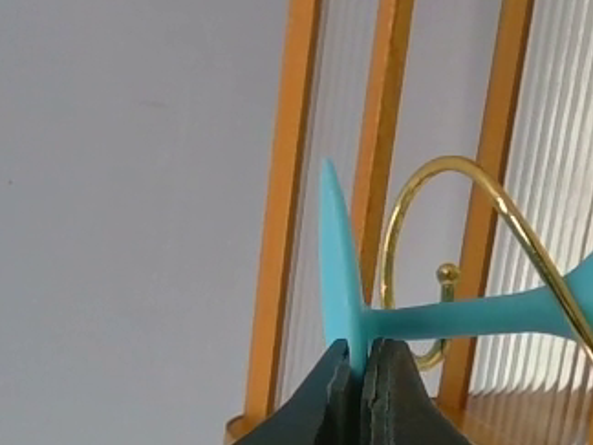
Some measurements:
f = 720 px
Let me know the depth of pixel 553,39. Looks like 22 inches.
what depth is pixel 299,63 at It's 14 inches away.
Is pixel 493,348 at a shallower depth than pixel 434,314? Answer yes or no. no
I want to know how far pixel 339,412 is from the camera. About 4 inches from the camera.
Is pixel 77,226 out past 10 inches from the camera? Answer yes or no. yes
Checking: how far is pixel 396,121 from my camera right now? Somewhere near 11 inches.
